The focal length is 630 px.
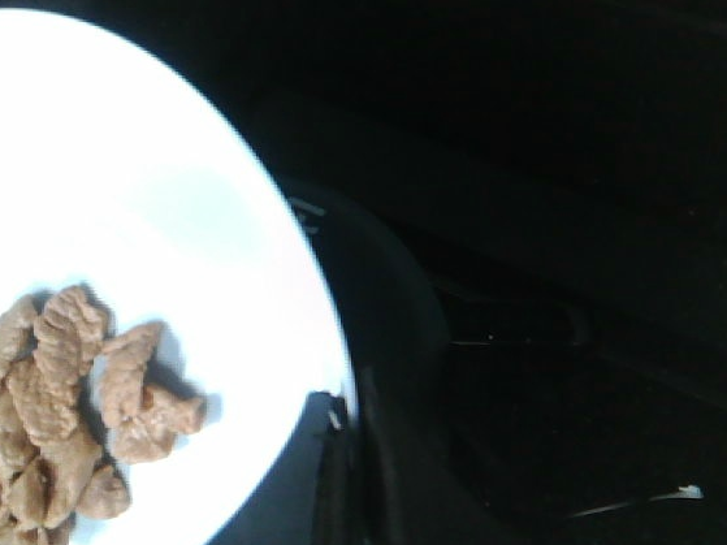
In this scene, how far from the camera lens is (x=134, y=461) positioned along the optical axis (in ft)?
0.516

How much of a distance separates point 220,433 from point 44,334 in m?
0.052

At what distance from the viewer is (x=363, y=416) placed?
103 millimetres

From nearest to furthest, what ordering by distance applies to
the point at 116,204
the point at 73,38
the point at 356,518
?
the point at 356,518
the point at 73,38
the point at 116,204

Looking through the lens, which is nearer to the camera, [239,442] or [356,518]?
[356,518]

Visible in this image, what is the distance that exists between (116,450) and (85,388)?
0.058ft

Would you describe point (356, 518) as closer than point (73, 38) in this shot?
Yes

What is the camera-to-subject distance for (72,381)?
0.160m

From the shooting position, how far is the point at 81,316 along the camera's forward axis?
16.0 cm

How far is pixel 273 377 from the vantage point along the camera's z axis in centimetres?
14.2

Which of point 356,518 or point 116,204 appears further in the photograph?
point 116,204

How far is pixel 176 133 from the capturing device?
0.132m

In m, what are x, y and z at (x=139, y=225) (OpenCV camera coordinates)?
(-0.054, -0.011, 0.154)

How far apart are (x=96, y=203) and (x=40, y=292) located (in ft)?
0.101

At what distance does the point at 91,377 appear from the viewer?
16.0 centimetres

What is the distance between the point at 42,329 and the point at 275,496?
10.7 centimetres

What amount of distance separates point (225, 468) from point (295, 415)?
24 millimetres

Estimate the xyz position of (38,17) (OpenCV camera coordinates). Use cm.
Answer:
(-6.5, -5.1, 12.6)

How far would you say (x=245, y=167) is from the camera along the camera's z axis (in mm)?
127

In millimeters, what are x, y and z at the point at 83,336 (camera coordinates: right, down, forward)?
(-70, 16, 160)

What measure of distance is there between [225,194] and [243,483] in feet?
0.216

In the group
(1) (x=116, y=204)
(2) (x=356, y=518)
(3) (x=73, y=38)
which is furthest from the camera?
(1) (x=116, y=204)

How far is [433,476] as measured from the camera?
0.084m
